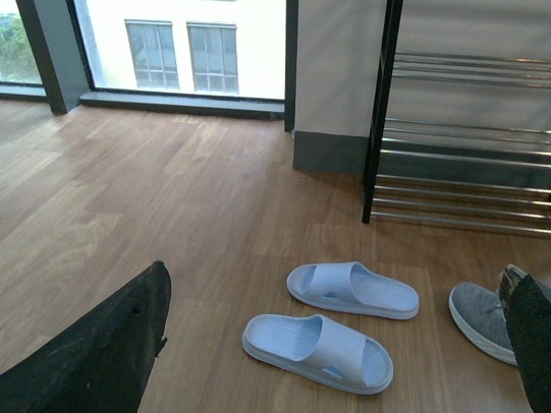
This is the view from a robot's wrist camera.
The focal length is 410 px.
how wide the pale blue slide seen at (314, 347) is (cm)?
8.9 cm
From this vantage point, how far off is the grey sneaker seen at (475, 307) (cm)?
67.7 cm
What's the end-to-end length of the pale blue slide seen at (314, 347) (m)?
0.224 m
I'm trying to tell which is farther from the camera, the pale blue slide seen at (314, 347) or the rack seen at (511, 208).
the rack
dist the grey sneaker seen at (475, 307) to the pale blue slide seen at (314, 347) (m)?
0.287 m
